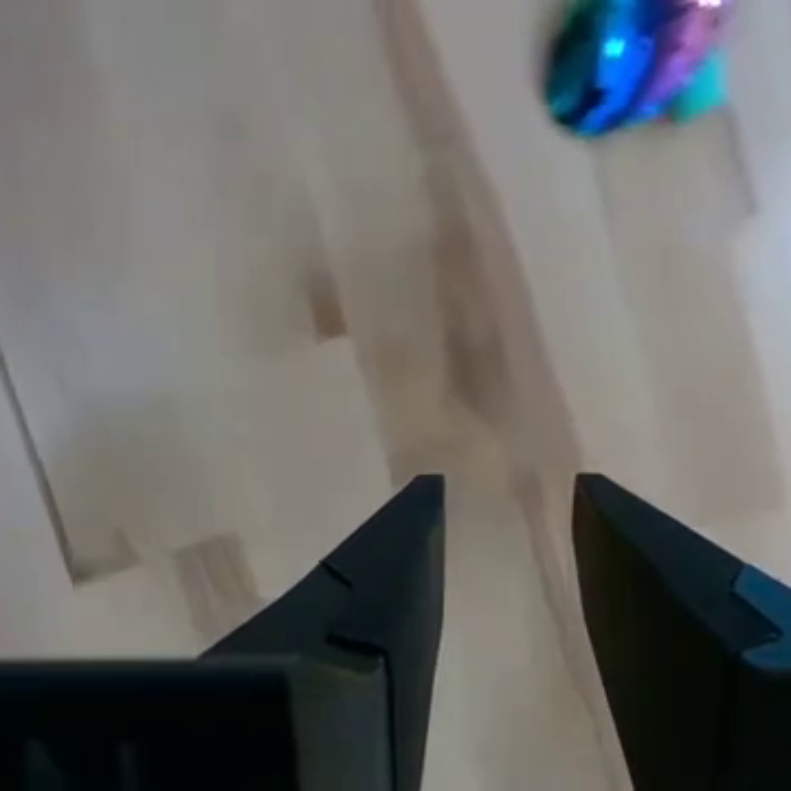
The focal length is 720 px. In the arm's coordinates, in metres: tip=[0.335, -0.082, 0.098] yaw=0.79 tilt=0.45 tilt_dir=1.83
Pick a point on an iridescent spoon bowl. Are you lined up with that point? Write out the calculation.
Iridescent spoon bowl: pixel (636, 64)
Going straight down, the gripper lands at: (412, 465)
Gap right in the picture ~ 0.065 m
Gap up in the picture ~ 0.121 m
Picture right, in the arm's axes = (cos(yaw), sin(yaw)) = (cos(0.79), sin(0.79)) = (0.704, 0.710)
Picture up, in the arm's axes = (-sin(yaw), cos(yaw)) = (-0.710, 0.704)
Move = gap right * picture right + gap up * picture up = 0.065 * (0.704, 0.710) + 0.121 * (-0.710, 0.704) = (-0.040, 0.131) m
Goal = tip + move = (0.335, -0.082) + (-0.040, 0.131) = (0.295, 0.049) m
Length of the move = sqrt((-0.040)**2 + 0.131**2) = 0.137 m
Lined up (within 0.02 m)? 0.137 >= 0.02, so no
